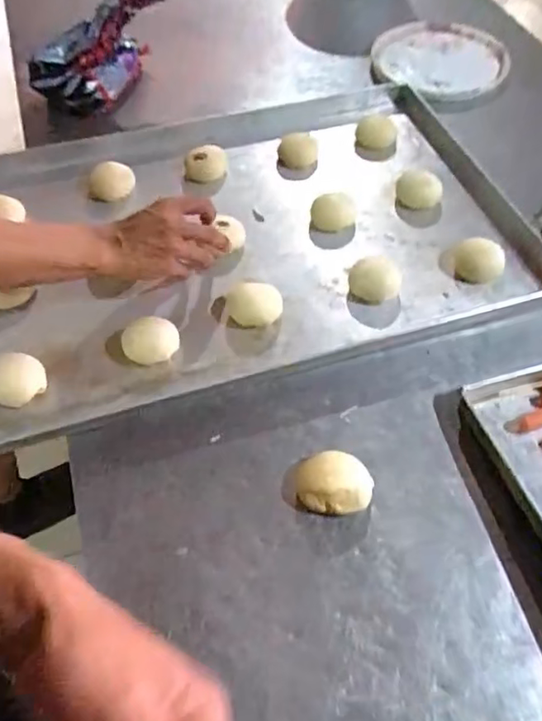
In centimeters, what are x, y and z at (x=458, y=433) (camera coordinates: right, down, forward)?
(19.3, 7.5, 59.0)

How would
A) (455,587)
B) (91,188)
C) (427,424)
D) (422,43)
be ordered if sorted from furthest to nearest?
1. (422,43)
2. (91,188)
3. (427,424)
4. (455,587)

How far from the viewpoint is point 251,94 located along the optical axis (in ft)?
3.237

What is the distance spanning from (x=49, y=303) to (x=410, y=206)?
0.485m

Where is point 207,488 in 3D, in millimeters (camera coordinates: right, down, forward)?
(-61, 125, 560)

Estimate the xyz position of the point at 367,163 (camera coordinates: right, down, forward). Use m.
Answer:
(0.142, -0.291, 0.851)

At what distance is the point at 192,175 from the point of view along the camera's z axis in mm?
796

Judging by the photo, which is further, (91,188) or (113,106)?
(113,106)

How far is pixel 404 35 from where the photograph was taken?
1009mm

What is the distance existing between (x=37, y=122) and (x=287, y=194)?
1.542ft

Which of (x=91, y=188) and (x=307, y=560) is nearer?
(x=307, y=560)

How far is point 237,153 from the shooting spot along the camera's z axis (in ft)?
2.745

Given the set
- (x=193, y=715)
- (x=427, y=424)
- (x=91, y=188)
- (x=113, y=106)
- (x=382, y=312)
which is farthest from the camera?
(x=113, y=106)

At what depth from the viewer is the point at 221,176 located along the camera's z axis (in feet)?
2.661

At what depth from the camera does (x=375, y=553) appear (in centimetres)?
52.3

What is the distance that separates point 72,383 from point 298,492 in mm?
274

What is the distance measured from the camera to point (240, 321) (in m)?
0.666

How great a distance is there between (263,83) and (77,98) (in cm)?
30.9

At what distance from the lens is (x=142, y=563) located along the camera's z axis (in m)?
0.524

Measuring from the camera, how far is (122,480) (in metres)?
0.563

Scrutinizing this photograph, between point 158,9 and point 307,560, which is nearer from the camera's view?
point 307,560

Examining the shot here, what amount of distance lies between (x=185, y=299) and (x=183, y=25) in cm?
70.0

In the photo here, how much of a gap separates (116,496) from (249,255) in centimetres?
34.9
